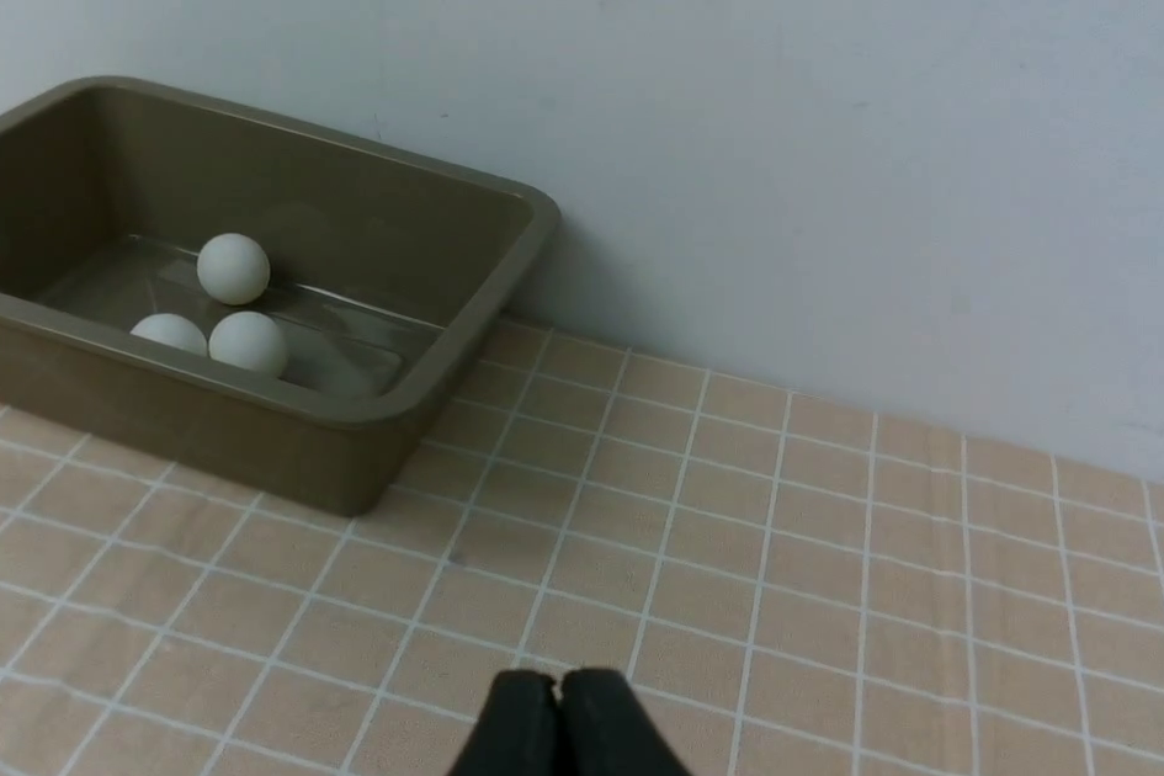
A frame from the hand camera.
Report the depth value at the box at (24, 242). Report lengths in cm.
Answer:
62.1 cm
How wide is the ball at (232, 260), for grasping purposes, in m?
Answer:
0.040 m
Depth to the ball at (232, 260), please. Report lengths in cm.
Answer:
62.6 cm
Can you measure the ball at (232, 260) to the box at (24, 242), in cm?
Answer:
11.4 cm
